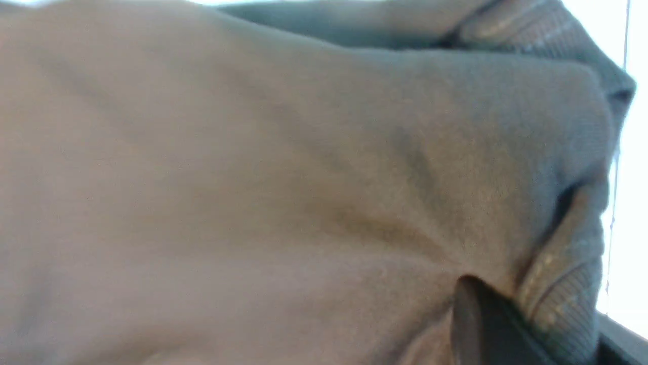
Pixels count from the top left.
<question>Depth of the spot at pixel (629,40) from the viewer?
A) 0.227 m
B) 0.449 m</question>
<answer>A</answer>
